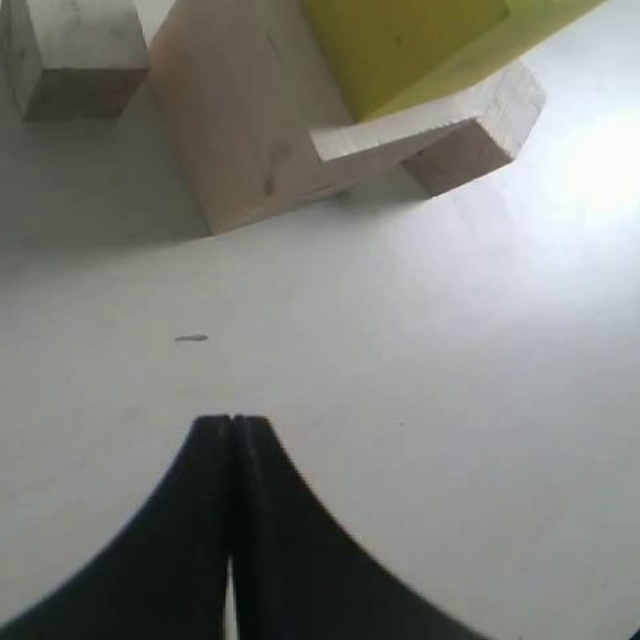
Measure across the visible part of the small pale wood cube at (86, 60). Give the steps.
Actual span ≈ 5.2 cm
Edges: (7, 60), (148, 60)
Span in the image = 148 − 7 = 141 px
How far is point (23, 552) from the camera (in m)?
0.212
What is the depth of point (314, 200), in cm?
28.2
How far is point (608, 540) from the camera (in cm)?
33.4
